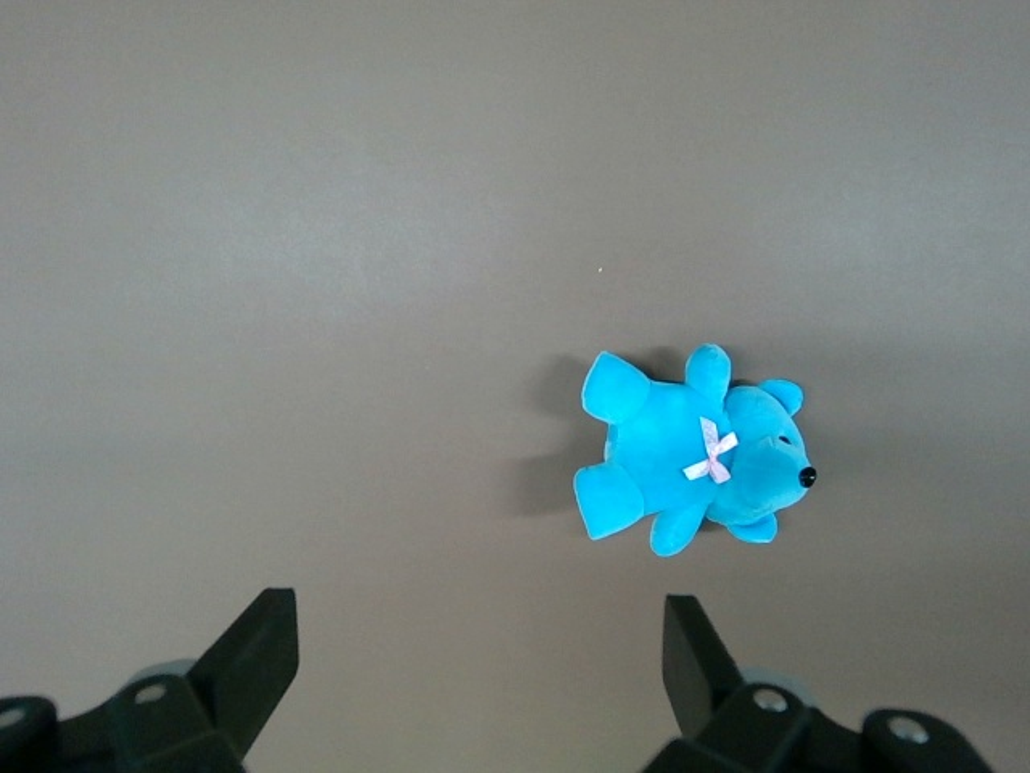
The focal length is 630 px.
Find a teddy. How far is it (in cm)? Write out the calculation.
Position in the image: (705, 446)
Edge pixels: (604, 457), (802, 439)
Apparent size = sqrt((802 - 604)^2 + (457 - 439)^2) = 199 px
Physical size: about 15.6 cm
Depth = focal length * physical size / apparent size = 630 * 15.6 / 199 = 49.4 cm
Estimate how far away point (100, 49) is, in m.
0.507
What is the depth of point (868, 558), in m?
0.551
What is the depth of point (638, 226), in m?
0.514
